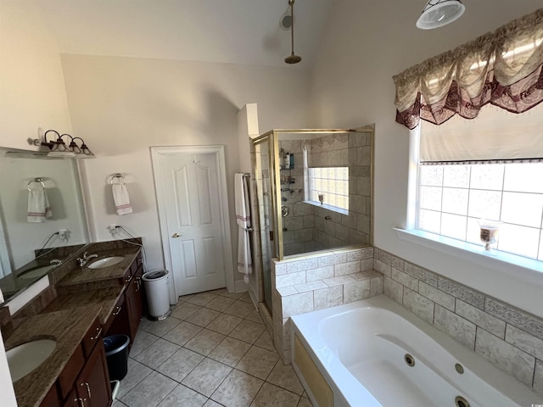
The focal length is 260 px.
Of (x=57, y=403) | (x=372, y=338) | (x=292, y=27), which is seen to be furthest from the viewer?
(x=292, y=27)

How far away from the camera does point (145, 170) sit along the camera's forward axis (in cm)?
317

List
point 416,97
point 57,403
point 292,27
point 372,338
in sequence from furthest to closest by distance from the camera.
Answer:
1. point 292,27
2. point 372,338
3. point 416,97
4. point 57,403

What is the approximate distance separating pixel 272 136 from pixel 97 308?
1935 millimetres

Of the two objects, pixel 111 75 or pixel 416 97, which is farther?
pixel 111 75

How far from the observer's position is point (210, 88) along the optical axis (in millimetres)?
3258

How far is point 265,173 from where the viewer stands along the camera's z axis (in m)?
2.68

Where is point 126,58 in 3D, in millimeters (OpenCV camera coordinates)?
(-1665, -1665, 2941)

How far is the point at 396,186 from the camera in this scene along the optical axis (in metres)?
2.24

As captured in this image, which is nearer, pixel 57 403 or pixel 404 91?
pixel 57 403

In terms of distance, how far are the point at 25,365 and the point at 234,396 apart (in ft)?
4.59

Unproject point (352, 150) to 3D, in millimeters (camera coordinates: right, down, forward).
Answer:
(866, -567, 2732)

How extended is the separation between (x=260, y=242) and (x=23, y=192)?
2180mm

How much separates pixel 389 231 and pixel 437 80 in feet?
4.17

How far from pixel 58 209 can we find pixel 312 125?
311 cm

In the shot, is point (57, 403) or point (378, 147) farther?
point (378, 147)

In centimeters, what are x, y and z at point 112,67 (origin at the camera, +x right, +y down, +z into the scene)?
(-182, -156, 292)

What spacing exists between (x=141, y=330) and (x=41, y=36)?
3.17 meters

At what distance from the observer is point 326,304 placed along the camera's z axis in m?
2.35

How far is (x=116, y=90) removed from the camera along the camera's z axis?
296 cm

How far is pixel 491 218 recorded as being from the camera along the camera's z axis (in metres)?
1.64

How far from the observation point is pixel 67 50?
277 centimetres

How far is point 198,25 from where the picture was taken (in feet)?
9.18
